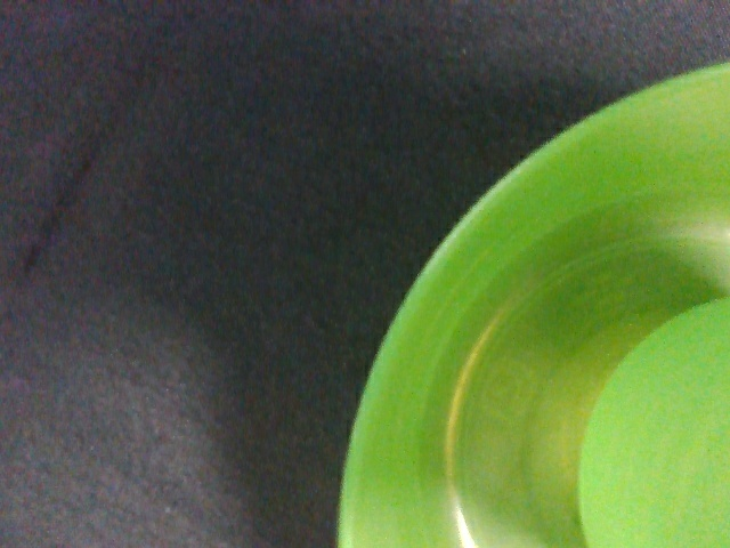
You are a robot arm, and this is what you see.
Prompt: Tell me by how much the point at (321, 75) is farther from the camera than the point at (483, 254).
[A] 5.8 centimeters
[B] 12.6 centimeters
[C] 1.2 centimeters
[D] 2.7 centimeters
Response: [D] 2.7 centimeters

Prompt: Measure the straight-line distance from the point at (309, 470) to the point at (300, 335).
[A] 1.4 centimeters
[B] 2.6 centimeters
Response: [B] 2.6 centimeters

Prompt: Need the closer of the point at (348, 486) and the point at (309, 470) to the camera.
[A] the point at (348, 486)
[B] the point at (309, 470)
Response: [A] the point at (348, 486)

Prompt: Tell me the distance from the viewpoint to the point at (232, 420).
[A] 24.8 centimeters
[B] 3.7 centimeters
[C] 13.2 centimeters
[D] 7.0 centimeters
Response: [C] 13.2 centimeters

